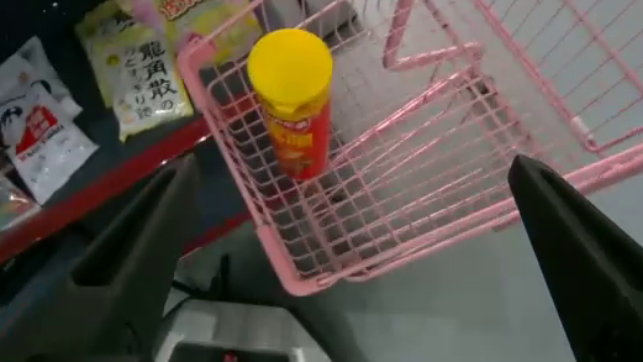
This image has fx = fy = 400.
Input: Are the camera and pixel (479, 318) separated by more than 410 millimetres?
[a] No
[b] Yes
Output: b
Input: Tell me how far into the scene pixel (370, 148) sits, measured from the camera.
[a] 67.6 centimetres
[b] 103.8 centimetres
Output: b
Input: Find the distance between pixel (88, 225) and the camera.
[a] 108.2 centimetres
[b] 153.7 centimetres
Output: a
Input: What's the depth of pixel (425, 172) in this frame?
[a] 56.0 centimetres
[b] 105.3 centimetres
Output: b
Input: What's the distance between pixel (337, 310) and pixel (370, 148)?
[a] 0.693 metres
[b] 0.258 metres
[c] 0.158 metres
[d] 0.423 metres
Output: d
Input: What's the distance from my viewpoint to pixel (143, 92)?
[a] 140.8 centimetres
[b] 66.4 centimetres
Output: b
